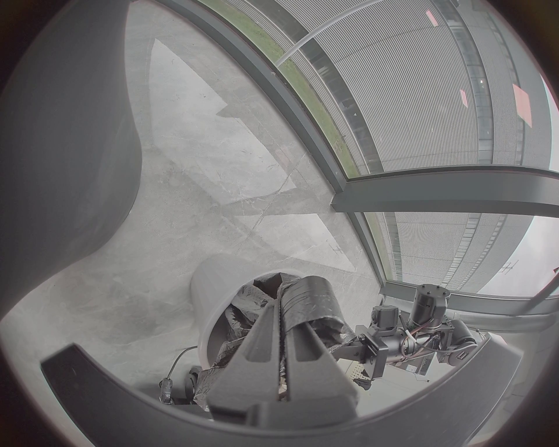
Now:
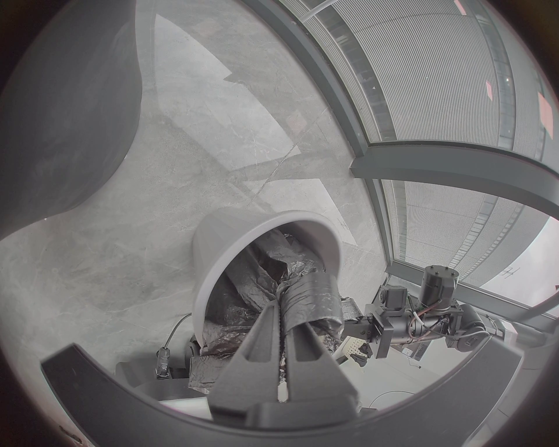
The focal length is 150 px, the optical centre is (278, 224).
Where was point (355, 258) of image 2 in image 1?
[345, 285]
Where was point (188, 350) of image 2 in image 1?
[188, 381]
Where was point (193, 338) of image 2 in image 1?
[192, 370]
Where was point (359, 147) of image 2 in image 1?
[337, 184]
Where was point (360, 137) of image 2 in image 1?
[338, 175]
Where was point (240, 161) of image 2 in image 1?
[229, 213]
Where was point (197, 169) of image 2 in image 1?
[193, 222]
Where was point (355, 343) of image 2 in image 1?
[357, 368]
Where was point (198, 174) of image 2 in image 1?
[193, 226]
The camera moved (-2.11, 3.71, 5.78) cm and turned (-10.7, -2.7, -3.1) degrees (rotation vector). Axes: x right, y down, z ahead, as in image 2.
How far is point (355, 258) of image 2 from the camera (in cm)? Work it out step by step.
Same point in image 1: (345, 285)
Lens distortion: too large to triangulate
Depth ≈ 85.2 cm
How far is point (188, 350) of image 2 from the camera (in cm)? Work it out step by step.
Same point in image 1: (188, 381)
Lens distortion: too large to triangulate
Depth ≈ 29.4 cm
